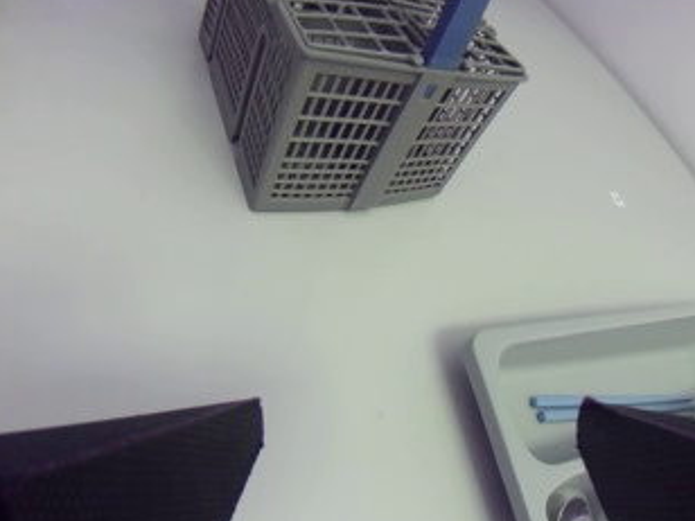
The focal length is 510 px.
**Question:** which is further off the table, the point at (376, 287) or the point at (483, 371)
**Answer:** the point at (483, 371)

